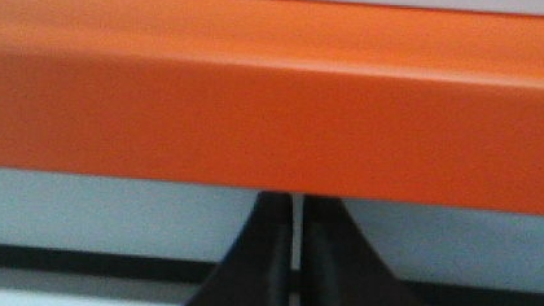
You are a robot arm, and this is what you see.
Prompt: Operator here: in the gripper camera, should I jog up or down to aim at the orange bar?
Response: up

Prompt: In which direction and by how much should the end effector translate sideways to align with the orange bar? In cm, please. Roughly is fine. Don't use digits.
Response: right: three centimetres

Prompt: If I'm looking through this camera, how far away is the orange bar? In cm, please. Roughly is fine. Don't use digits.
Response: nine centimetres

